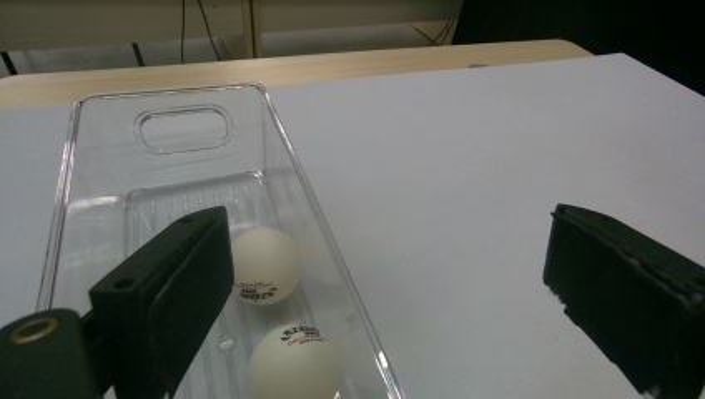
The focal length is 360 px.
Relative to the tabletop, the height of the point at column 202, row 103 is 63 mm.
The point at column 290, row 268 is 35 mm above the tabletop.
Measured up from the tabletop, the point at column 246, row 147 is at 26 mm.
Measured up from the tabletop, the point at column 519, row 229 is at 0 mm.
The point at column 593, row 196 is 0 mm above the tabletop.
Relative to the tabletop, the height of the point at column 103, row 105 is 68 mm.
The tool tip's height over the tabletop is 108 mm.
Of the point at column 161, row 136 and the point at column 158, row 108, the point at column 158, row 108 is higher.
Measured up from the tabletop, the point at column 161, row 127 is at 42 mm.
